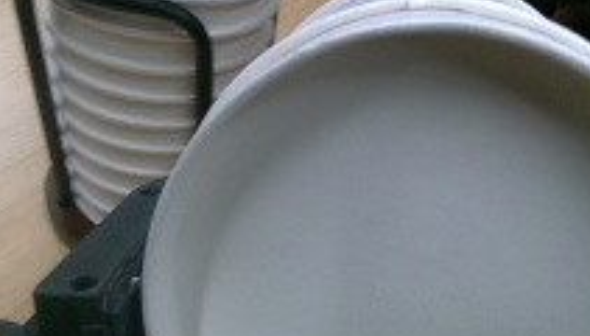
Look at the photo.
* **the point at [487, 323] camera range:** 7.5 cm
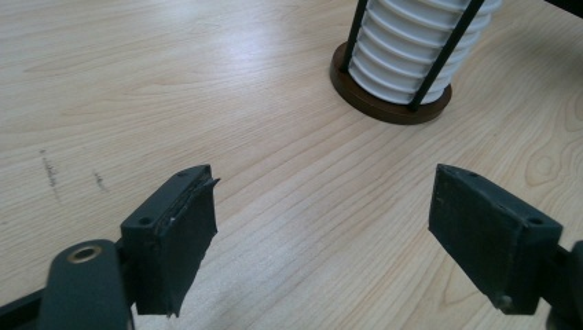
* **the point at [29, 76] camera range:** 21.0 cm
